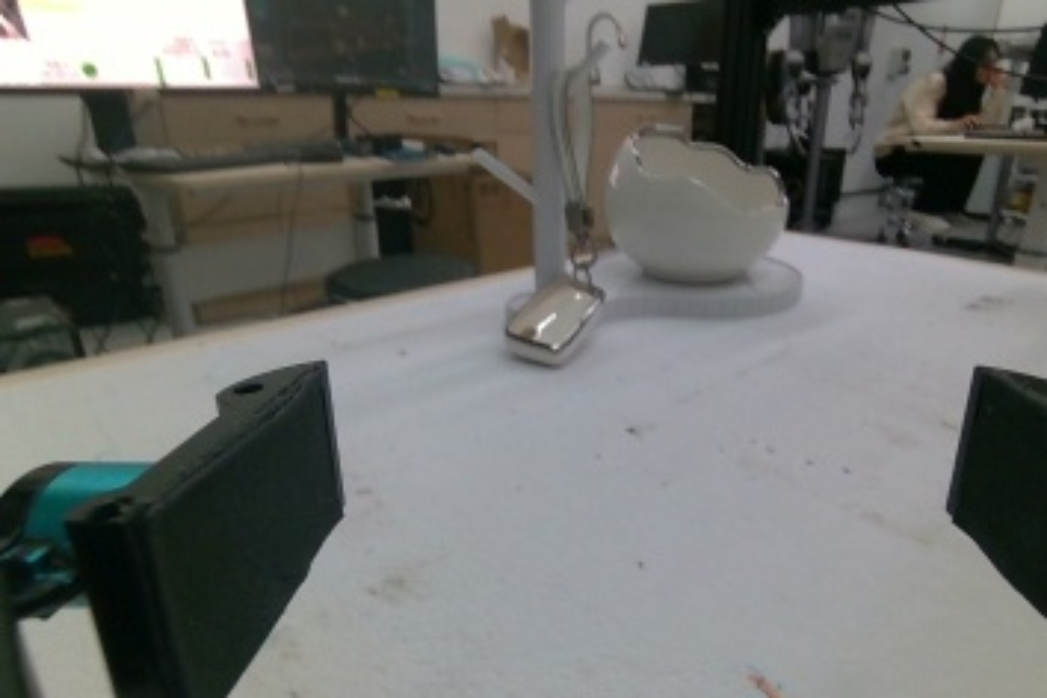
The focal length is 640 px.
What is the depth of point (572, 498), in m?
0.238
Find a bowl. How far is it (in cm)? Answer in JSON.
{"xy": [696, 205], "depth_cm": 42.6}
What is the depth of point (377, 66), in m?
1.795
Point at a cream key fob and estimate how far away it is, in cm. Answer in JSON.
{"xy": [545, 329], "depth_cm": 36.7}
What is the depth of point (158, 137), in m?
2.118
